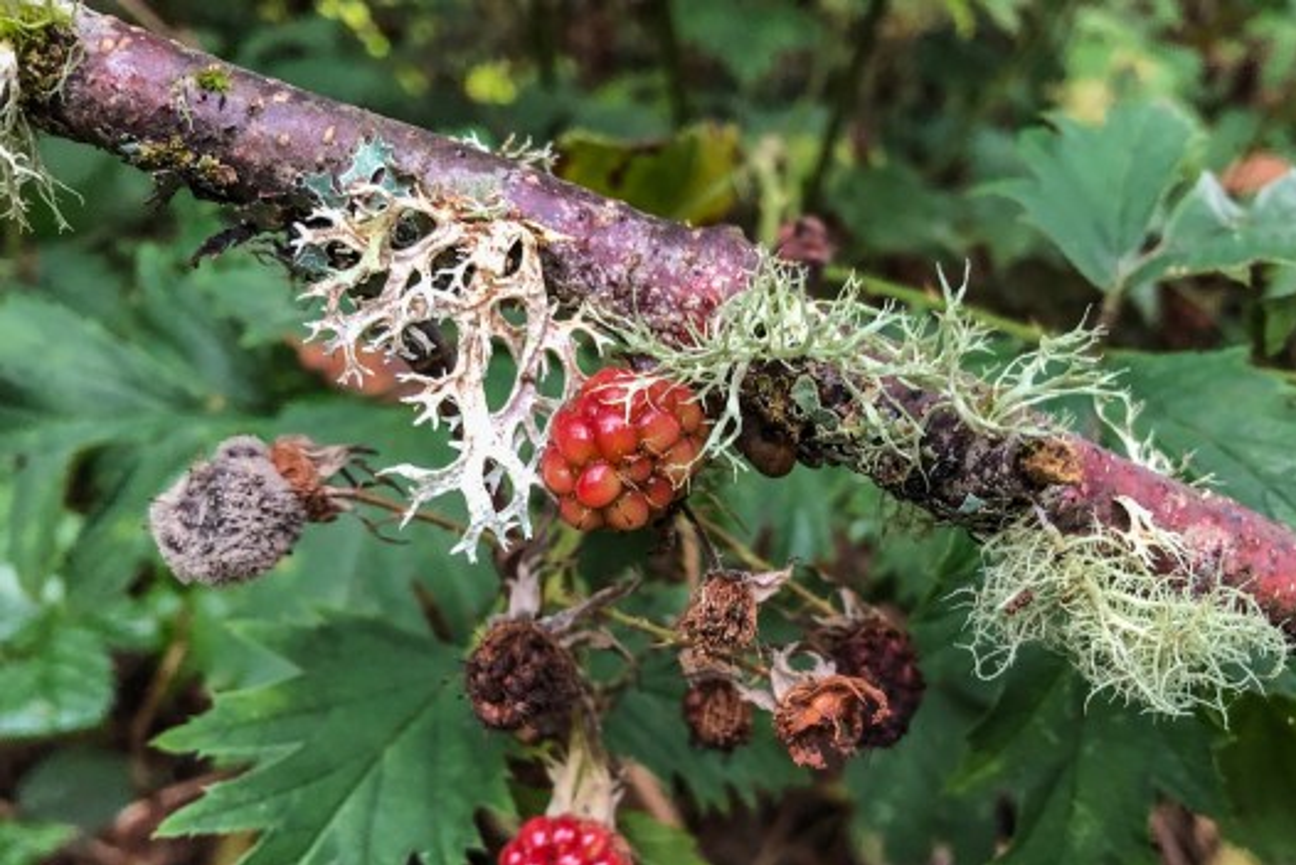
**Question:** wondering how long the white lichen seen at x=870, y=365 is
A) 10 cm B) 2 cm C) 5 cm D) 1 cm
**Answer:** C) 5 cm

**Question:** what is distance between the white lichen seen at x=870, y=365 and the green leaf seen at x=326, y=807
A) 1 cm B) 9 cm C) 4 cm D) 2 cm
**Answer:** B) 9 cm

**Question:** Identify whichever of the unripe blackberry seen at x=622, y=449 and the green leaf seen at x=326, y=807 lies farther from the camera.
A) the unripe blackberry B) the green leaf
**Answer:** B) the green leaf

